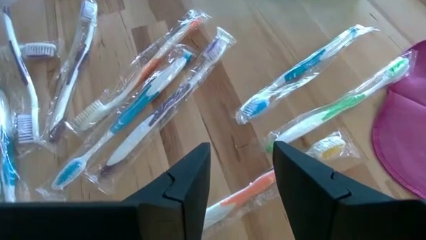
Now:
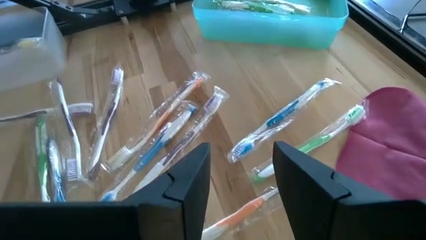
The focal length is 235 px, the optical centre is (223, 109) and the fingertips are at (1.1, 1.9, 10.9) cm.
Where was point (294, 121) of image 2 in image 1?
[319, 74]
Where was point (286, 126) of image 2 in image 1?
[309, 81]
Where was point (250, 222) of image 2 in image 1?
[263, 200]
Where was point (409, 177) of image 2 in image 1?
out of view
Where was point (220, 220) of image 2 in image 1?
[225, 198]
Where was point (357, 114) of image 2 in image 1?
[399, 69]
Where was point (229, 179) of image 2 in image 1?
[236, 146]
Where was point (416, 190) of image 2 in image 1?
out of view
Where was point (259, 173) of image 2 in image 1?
[278, 137]
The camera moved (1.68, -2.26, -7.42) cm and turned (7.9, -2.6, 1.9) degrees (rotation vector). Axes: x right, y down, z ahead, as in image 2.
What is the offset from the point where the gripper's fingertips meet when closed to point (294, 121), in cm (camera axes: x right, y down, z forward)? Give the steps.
In image 1: (319, 74)
Lens distortion: small
Without the rotation = (319, 74) rotated by (-7.9, 2.6, -1.9) degrees = (330, 103)
Parallax in x = 330 - 294 = 36 px
Pixels from centre = 330 - 223 = 107 px
Depth = (focal length * move right - pixels from centre * move ahead) / parallax = (235 * 1.68 - 107 * (-7.42)) / 36 = (394.8 - (-793.94)) / 36 = 1188.74 / 36 = 33.0 cm
Right of the camera = (x - centre x) * depth / focal length = (294 - 223) * 33.0 / 235 = 10.0 cm
Down from the camera = (y - centre y) * depth / focal length = (121 - 109) * 33.0 / 235 = 1.7 cm
Offset = (right, down, depth) - fingertips = (10.0, 1.7, 33.0) - (1.1, 1.9, 10.9) = (8.9, -0.2, 22.1) cm
Between the fingers? no
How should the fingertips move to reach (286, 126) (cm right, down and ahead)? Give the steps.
In image 1: (309, 81)
Lens distortion: small
Without the rotation = (309, 81) rotated by (-7.9, 2.6, -1.9) degrees = (320, 110)
Parallax in x = 320 - 286 = 34 px
Pixels from centre = 320 - 223 = 97 px
Depth = (focal length * move right - pixels from centre * move ahead) / parallax = (235 * 1.68 - 97 * (-7.42)) / 34 = (394.8 - (-719.74)) / 34 = 1114.54 / 34 = 32.8 cm
Right of the camera = (x - centre x) * depth / focal length = (286 - 223) * 32.8 / 235 = 8.8 cm
Down from the camera = (y - centre y) * depth / focal length = (126 - 109) * 32.8 / 235 = 2.4 cm
Offset = (right, down, depth) - fingertips = (8.8, 2.4, 32.8) - (1.1, 1.9, 10.9) = (7.7, 0.5, 21.9) cm
Between the fingers? no
